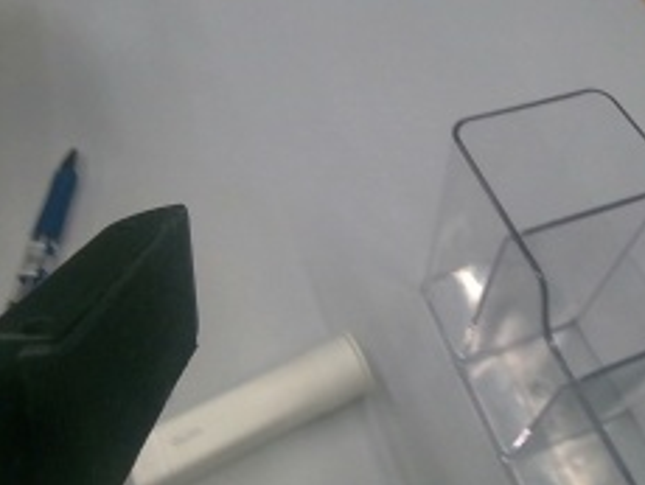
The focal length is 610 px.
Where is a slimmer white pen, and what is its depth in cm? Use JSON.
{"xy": [323, 379], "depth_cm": 22.5}
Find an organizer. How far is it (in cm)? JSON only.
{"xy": [534, 332], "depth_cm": 17.9}
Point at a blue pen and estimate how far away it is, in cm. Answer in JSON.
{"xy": [51, 220], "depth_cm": 27.8}
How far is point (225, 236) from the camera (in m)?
0.289
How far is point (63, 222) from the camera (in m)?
0.281
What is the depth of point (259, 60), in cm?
36.7
